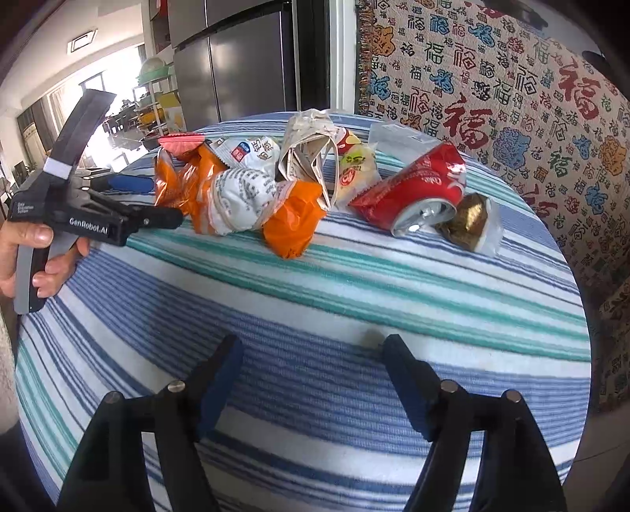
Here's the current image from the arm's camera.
the camera and the point at (155, 303) more than 0.3m apart? Answer yes or no.
no

the camera and the point at (243, 269) more than 0.3m apart? Answer yes or no.
no

the camera and the point at (460, 247) more than 0.33m apart? Answer yes or no.
no

the camera and the point at (358, 326) more than 0.057m apart? Answer yes or no.
yes

the camera and the point at (398, 73) more than 0.2m apart? Answer yes or no.
yes

the camera and the point at (262, 360) more than 0.2m apart? Answer yes or no.
no

What's the camera's distance to the point at (237, 80)? A rough figure will do.
0.66m

